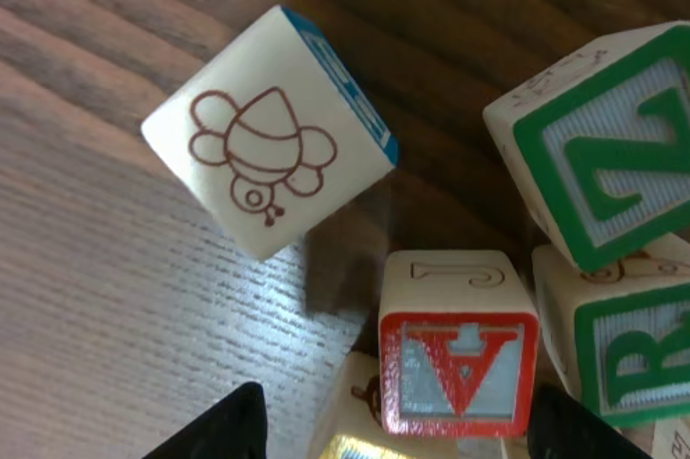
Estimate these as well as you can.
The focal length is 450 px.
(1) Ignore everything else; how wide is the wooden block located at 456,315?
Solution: around 2.9 cm
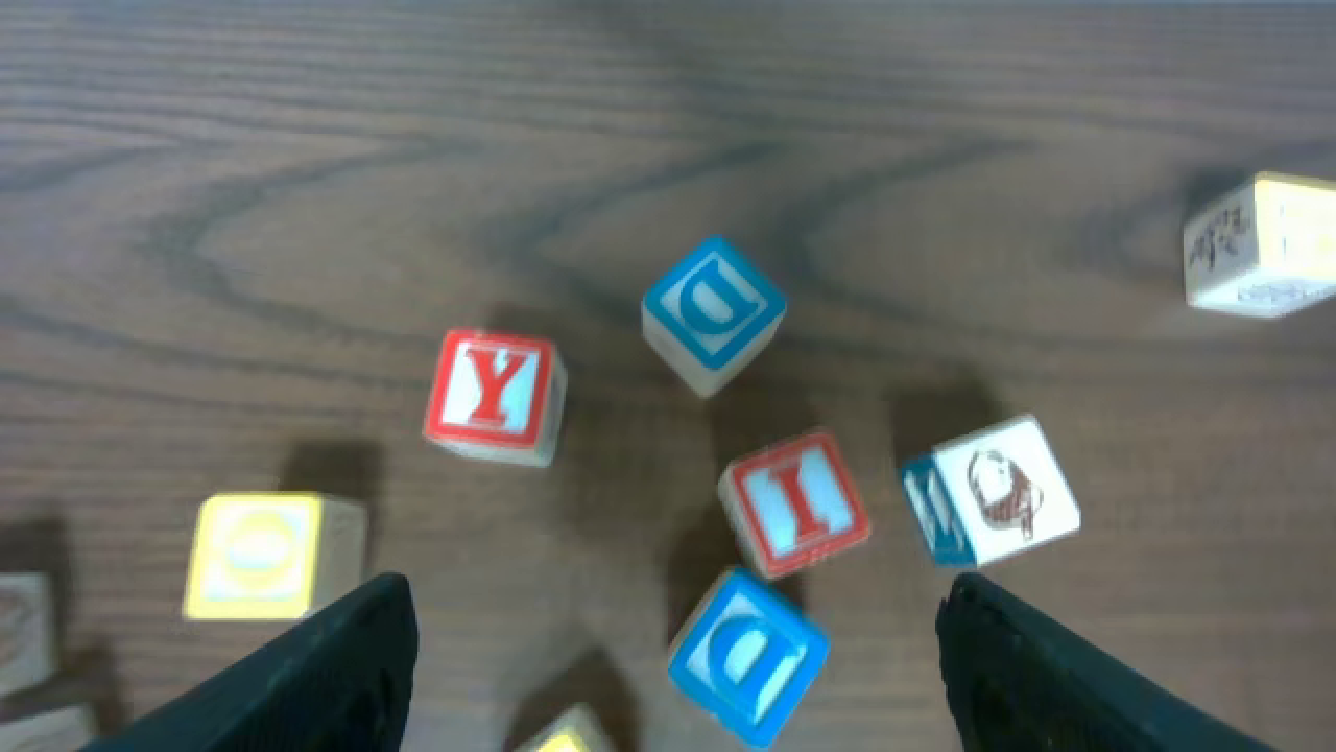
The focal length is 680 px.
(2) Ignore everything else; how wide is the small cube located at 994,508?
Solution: around 3.8 cm
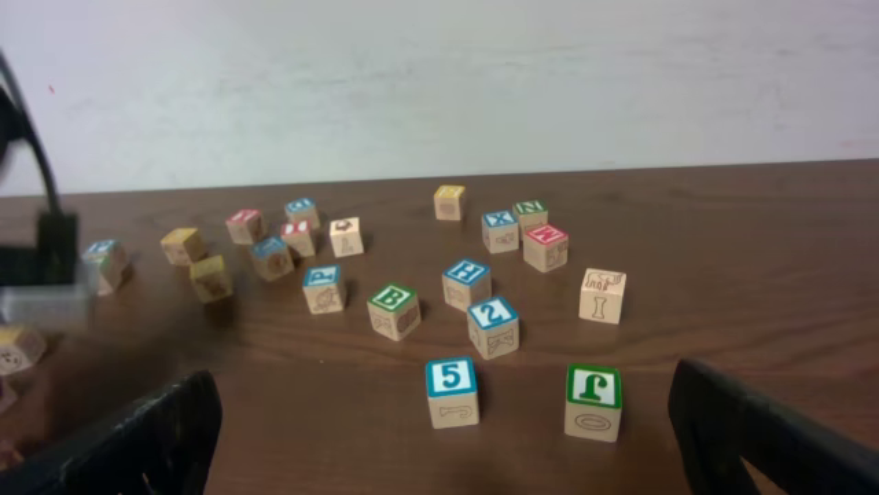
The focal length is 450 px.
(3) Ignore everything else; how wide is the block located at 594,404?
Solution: around 2.9 cm
